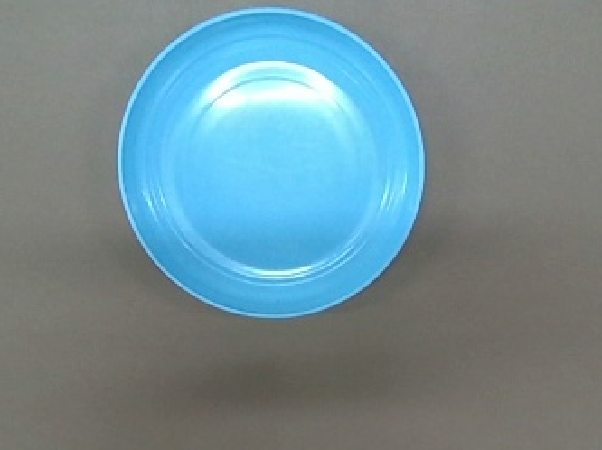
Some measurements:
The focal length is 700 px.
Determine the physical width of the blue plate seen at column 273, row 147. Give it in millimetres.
197 mm
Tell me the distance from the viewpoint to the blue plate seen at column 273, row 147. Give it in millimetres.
466 mm
